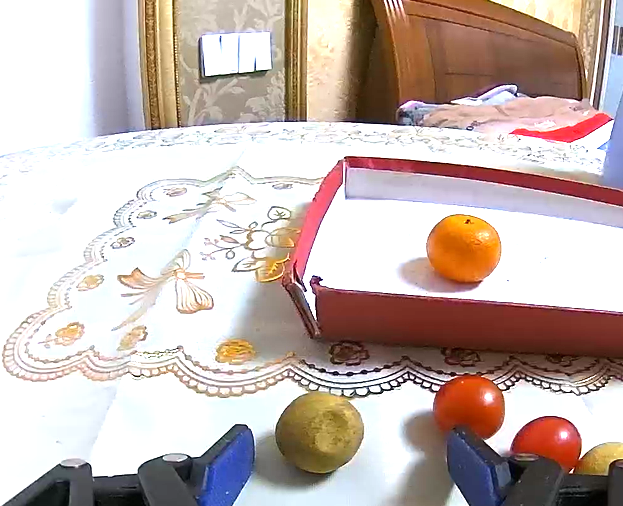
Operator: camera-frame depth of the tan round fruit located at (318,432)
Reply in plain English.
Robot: 0.142 metres.
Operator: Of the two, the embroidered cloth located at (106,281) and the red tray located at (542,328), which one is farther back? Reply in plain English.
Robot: The embroidered cloth.
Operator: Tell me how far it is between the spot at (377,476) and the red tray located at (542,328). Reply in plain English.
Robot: 0.102 metres or so.
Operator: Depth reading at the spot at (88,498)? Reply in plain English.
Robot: It's 0.074 metres away.
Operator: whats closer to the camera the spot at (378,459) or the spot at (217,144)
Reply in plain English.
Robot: The spot at (378,459) sits closer.
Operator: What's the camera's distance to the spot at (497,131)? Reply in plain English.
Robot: The camera is 1.036 metres from the spot at (497,131).
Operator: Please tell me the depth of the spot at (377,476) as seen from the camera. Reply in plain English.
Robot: Depth: 0.147 metres.
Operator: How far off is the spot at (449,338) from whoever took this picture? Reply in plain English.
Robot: I'd estimate 0.201 metres.
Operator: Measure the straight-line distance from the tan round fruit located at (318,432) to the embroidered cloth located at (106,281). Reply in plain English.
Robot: 0.186 metres or so.
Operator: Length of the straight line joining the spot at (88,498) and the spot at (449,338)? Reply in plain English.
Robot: I get 0.166 metres.
